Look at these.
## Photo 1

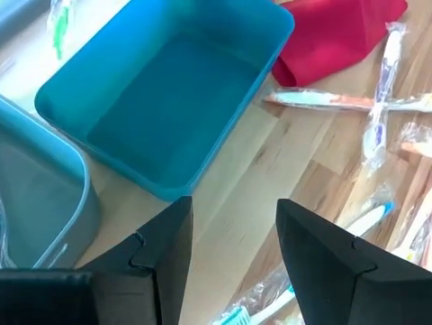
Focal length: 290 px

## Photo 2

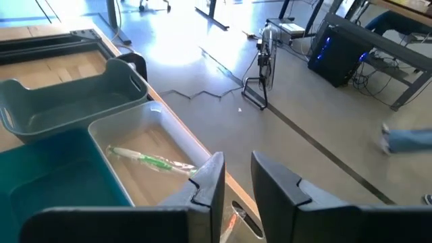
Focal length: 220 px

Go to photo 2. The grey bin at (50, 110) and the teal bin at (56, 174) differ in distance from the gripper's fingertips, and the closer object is the teal bin.
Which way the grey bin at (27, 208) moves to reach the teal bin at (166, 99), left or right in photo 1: right.
